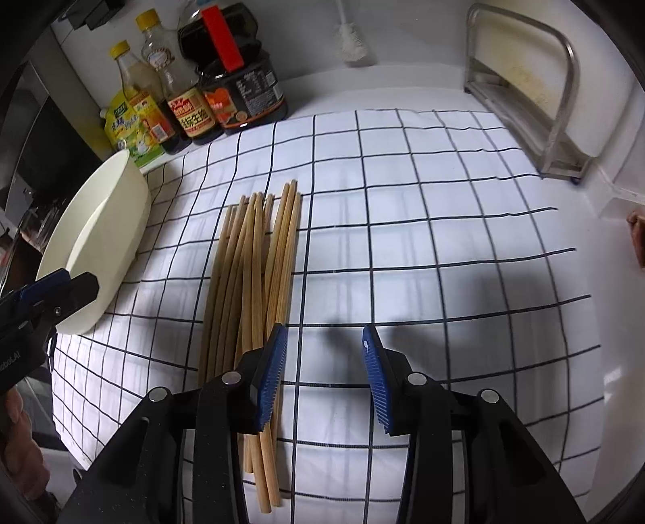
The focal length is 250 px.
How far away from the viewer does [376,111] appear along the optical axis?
9.02 inches

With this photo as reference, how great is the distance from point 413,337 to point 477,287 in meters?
0.057

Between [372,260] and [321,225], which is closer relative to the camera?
[372,260]

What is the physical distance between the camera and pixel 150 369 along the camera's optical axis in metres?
0.169

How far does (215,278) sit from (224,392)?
0.141m

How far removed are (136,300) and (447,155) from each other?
13.64 inches

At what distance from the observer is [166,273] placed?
0.211 meters

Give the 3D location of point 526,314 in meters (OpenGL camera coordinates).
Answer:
(0.137, -0.026, -0.125)

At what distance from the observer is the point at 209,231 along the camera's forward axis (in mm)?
221

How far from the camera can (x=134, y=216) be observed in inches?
8.55

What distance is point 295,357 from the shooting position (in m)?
0.154

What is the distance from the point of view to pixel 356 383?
14.0 centimetres

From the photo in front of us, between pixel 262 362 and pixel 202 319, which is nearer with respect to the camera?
pixel 262 362

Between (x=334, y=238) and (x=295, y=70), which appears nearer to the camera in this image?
(x=334, y=238)

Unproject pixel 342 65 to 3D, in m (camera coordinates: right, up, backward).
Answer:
(0.027, 0.313, -0.271)

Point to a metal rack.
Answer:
[536, 93]

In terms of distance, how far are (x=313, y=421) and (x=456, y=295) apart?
0.122 metres

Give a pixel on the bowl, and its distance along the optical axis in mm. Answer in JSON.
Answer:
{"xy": [120, 225], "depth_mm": 196}

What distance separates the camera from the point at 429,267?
161 millimetres
